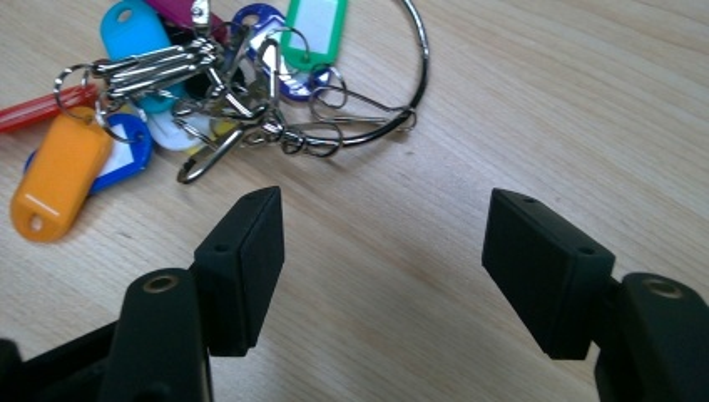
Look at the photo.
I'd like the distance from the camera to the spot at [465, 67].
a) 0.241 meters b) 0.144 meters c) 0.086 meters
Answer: b
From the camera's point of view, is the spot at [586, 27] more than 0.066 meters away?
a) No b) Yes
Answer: b
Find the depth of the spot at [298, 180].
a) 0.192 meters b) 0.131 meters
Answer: b
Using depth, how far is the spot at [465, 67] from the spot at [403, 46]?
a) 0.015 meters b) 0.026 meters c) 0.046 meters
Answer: b
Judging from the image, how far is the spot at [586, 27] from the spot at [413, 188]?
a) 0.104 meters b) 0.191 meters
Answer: a
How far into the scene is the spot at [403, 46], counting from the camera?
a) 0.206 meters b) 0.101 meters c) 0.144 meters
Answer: c
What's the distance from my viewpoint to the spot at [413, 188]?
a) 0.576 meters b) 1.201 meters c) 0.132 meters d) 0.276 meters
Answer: c
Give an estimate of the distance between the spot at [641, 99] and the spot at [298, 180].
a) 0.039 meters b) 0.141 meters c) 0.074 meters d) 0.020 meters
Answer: b
